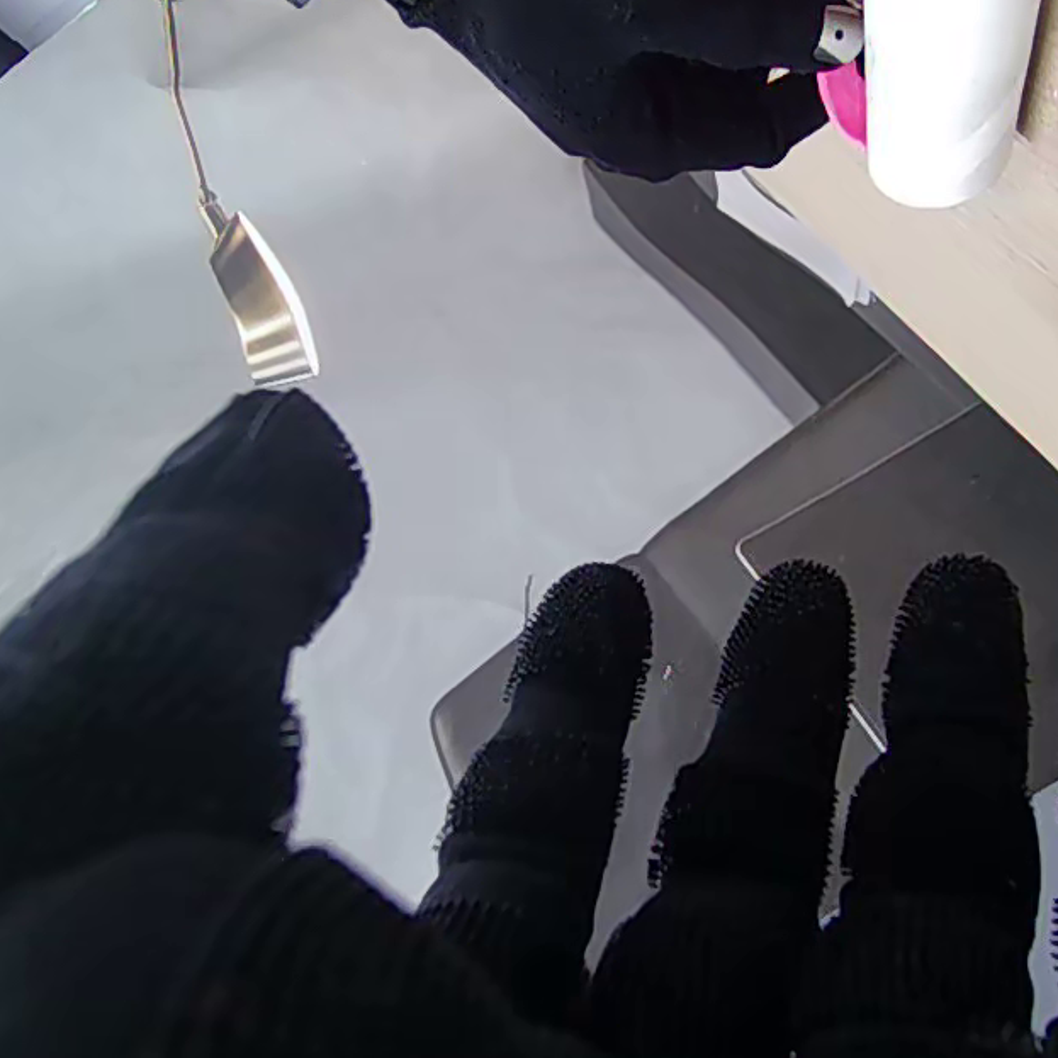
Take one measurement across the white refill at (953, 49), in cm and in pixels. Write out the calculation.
True size ≈ 4.2 cm
Endpoints: (866, 49), (1031, 49)
Size in pixels = 1031 - 866 = 165 px
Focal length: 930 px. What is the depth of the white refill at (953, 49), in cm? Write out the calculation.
Distance = focal length × true size / size in pixels = 930 × 4.2 / 165 = 23.7 cm
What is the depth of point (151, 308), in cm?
85.2
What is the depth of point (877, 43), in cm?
24.5
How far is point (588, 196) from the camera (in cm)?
78.8
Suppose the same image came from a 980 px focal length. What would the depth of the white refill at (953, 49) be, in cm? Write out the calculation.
Distance = focal length × true size / size in pixels = 980 × 4.2 / 165 = 24.9 cm
